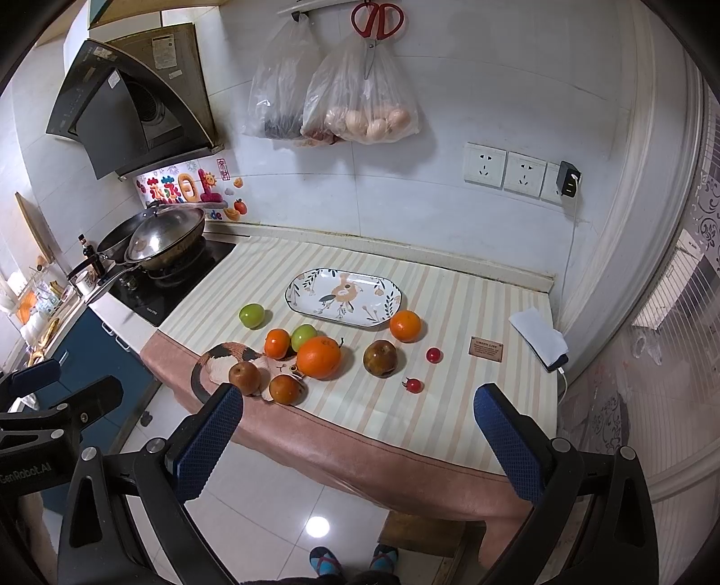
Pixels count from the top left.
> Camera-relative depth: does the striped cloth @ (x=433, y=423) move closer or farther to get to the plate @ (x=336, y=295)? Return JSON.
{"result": "farther"}
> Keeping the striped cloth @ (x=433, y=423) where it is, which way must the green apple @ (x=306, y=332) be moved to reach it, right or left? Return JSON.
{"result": "right"}
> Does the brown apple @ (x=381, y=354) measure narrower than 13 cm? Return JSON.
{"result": true}
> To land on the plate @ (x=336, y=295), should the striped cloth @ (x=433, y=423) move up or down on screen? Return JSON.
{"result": "up"}
